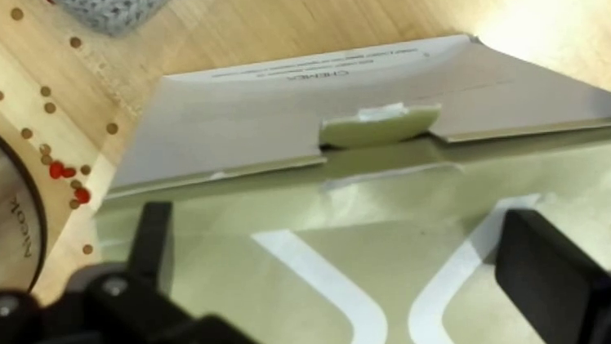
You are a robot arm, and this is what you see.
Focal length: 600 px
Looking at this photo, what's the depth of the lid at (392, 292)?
169 mm
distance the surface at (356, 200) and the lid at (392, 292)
31 mm
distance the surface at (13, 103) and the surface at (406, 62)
200 mm
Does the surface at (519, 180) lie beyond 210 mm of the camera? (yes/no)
No
